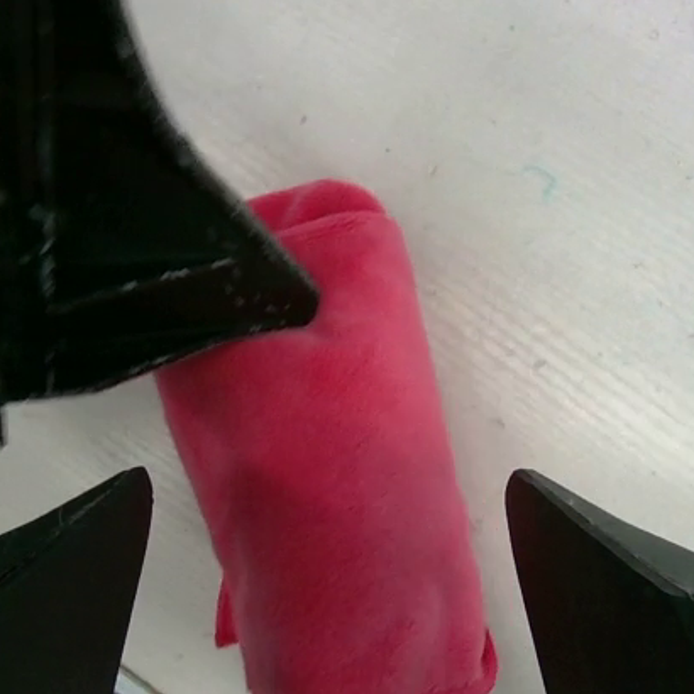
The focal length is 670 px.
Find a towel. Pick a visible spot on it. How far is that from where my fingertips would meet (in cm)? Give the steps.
Where the fingertips would meet: at (327, 487), depth ≈ 14.9 cm
Towel: at (310, 434), depth ≈ 17.4 cm
Ahead = object depth - fingertip depth = 17.4 - 14.9 = 2.5 cm
Right of the fingertips ≈ -0.5 cm
Down from the fingertips ≈ -1.1 cm
Distance = sqrt(ahead^2 + right^2 + down^2) = sqrt(2.5^2 + (-0.5)^2 + (-1.1)^2) = 2.8 cm
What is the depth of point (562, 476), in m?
0.227
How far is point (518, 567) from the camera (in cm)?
14.5
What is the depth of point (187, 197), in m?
0.141
